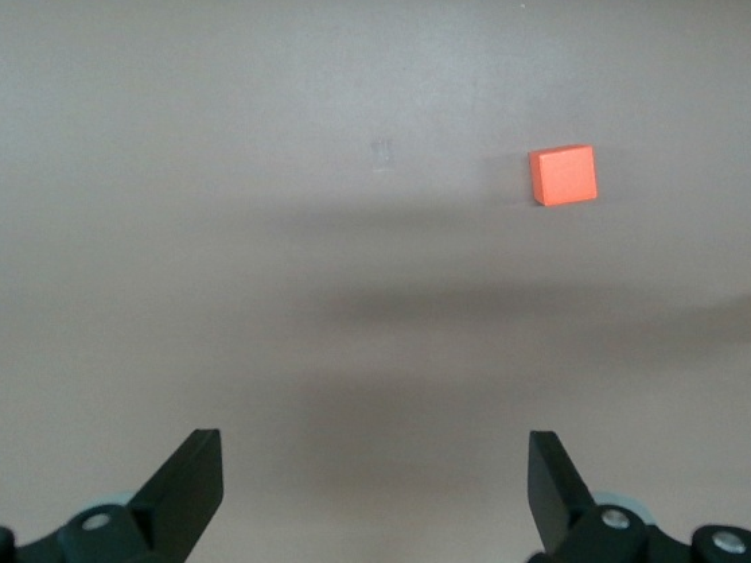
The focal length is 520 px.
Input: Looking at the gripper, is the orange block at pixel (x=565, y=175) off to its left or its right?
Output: Right for the orange block at pixel (x=565, y=175).
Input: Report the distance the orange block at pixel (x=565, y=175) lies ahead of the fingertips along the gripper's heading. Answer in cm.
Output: Looks like 32.6 centimetres.
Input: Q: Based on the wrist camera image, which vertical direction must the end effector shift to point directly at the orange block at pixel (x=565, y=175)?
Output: In the picture, up.
